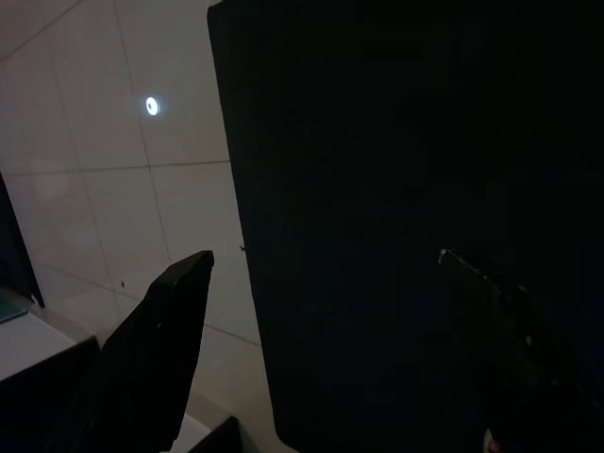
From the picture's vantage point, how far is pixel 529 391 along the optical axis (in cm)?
6.7

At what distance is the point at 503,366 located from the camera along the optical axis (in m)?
0.07

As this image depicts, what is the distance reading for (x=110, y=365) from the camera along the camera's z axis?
0.07 metres

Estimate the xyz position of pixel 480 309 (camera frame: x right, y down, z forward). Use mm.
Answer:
(38, 18, 83)

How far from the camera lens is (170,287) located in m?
0.08

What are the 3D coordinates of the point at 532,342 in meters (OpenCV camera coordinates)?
(0.041, 0.021, 0.070)

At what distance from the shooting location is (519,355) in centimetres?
7.1

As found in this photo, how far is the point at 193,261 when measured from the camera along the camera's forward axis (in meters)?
0.09

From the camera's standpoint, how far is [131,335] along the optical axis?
71 millimetres

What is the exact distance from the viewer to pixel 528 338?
70 mm

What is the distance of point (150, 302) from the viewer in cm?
7.7

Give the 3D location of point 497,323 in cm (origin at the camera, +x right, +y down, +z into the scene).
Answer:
(3.9, 2.0, 7.7)
